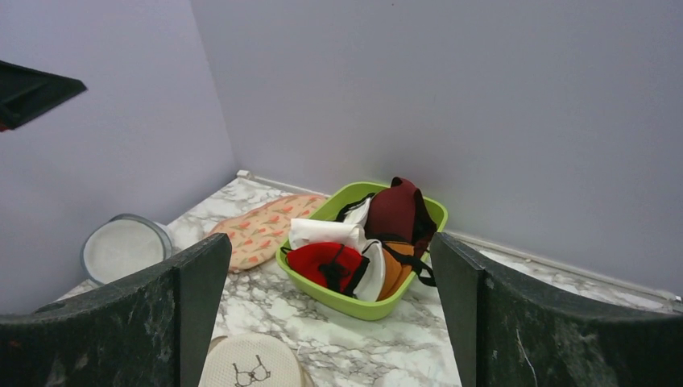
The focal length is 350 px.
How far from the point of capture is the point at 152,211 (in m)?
0.940

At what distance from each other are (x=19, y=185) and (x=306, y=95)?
2.044 feet

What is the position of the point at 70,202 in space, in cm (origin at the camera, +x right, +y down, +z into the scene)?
(-60.6, 1.5, 76.4)

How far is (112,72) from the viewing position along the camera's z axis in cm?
77.8

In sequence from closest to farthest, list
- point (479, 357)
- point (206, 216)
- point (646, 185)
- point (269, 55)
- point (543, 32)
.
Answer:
point (479, 357) → point (543, 32) → point (646, 185) → point (269, 55) → point (206, 216)

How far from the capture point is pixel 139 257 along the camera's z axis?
2.572ft

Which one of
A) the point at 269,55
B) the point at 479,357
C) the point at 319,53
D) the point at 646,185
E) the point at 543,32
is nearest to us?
the point at 479,357

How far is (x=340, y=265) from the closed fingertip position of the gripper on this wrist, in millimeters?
530

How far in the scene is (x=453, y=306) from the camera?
0.397ft

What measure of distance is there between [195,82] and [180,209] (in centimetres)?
36.4

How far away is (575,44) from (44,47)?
0.955 m

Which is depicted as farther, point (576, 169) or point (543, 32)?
point (576, 169)

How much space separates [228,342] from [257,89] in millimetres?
662

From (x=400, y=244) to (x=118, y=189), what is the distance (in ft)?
2.276

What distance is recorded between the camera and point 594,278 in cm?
71.0

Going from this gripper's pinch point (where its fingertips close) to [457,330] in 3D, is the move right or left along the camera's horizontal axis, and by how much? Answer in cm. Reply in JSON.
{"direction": "right", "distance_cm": 4.5}

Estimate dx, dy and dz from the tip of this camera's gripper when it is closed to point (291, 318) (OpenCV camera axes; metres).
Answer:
(-0.095, 0.217, 0.523)

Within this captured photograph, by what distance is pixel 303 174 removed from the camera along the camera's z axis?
1030mm

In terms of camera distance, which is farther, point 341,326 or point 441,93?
point 441,93

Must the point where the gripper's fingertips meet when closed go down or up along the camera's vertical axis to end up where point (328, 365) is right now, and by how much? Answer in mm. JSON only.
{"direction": "down", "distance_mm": 268}

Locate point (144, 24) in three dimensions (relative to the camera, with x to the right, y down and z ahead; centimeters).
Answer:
(-47.0, -40.3, 81.3)

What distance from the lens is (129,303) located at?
0.079m

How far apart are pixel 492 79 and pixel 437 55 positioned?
112 mm

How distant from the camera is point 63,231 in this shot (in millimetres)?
764

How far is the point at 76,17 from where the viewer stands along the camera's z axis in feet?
2.286

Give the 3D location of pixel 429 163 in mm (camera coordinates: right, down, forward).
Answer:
(196, -75, 800)
